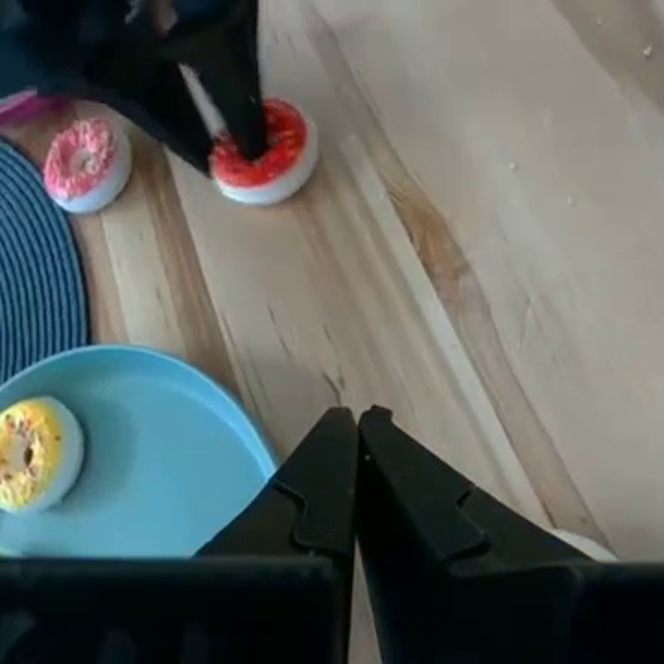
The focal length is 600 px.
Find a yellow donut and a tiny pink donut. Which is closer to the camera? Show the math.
Yellow donut: pixel (19, 454), depth ≈ 24.9 cm
Tiny pink donut: pixel (87, 166), depth ≈ 29.6 cm
Compare the depths: 24.9 < 29.6
Closer: yellow donut
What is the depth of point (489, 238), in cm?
22.7
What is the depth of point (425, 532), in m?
0.064
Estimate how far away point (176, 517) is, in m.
0.237
